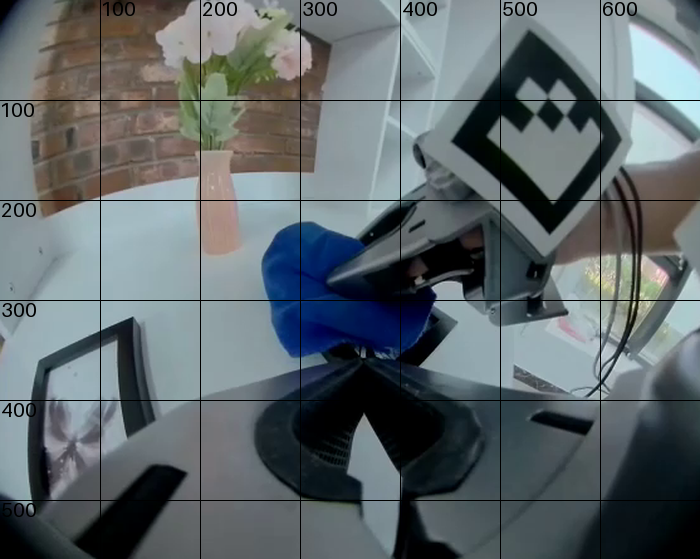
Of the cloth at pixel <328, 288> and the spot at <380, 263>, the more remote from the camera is the cloth at pixel <328, 288>.
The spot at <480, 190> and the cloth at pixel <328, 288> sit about 12 cm from each other.
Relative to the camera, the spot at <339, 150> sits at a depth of 45 cm.
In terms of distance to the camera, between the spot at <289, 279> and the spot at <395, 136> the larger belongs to the spot at <395, 136>.
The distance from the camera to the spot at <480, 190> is 6 cm.
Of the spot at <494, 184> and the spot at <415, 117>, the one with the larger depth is the spot at <415, 117>.
